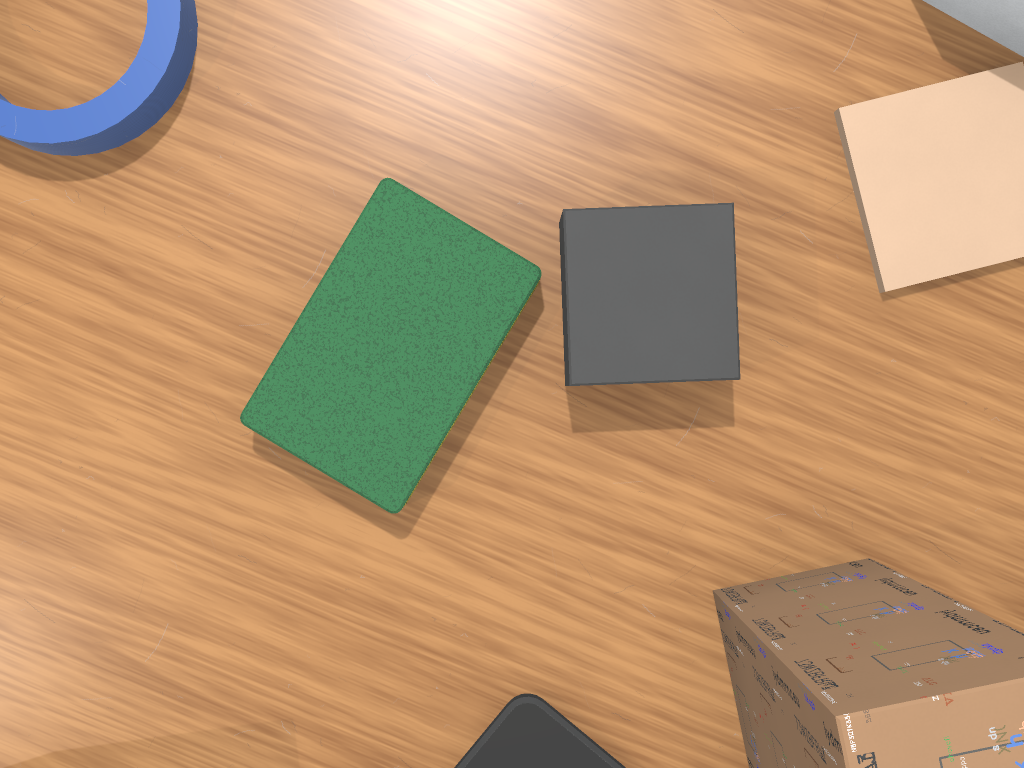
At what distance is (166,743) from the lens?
18.08 inches

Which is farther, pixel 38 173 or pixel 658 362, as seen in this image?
pixel 38 173

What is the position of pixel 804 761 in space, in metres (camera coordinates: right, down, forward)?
(0.085, 0.110, 0.337)

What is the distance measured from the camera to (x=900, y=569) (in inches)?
18.08

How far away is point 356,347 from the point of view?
1.425 ft

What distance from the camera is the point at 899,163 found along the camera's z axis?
452mm

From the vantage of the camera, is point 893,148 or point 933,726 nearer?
point 933,726

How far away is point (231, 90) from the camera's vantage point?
459 millimetres

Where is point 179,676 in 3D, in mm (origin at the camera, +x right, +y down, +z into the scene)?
(-132, 116, 459)

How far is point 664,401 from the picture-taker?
0.459m

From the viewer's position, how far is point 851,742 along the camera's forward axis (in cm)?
28.4

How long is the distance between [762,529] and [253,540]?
0.202 metres

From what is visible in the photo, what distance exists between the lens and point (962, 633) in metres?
0.331

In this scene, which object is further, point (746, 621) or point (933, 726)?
point (746, 621)

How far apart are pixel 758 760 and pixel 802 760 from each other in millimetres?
93

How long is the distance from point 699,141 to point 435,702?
0.808ft

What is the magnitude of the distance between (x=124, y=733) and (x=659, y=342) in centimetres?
26.1
